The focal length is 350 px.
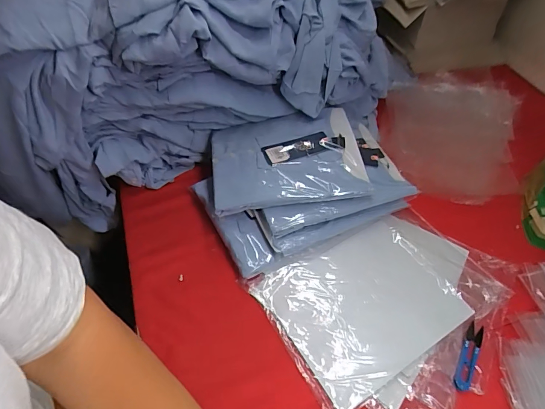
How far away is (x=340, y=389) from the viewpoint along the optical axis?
468 millimetres

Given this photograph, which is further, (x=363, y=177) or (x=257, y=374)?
(x=363, y=177)

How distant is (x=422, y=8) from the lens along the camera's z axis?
85.7 centimetres

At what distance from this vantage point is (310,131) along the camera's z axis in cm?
66.0

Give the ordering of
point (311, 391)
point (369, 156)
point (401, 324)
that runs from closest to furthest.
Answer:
point (311, 391)
point (401, 324)
point (369, 156)

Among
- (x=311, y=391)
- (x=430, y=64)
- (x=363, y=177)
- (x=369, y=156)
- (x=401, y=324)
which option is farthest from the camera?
(x=430, y=64)

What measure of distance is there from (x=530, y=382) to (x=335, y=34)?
0.598 m

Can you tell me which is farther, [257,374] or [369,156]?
[369,156]

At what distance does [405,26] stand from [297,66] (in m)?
0.439

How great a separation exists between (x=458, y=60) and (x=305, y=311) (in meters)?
0.830

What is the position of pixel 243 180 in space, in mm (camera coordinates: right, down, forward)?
(-49, -41, 592)

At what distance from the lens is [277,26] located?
565mm

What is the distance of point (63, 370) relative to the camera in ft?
0.941

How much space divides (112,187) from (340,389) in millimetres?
535

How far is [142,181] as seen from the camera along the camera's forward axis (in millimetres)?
665

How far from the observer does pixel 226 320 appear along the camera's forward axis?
1.747ft

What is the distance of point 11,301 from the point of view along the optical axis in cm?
23.2

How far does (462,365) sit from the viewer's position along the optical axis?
0.493 m

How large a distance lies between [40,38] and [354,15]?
50.5cm

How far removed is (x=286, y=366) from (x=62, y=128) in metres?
0.495

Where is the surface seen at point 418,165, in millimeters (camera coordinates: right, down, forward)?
(302, -81, 734)

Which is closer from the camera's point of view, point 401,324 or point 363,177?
point 401,324

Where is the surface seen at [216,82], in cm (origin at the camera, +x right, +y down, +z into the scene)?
(-9.7, -21.0, 61.1)
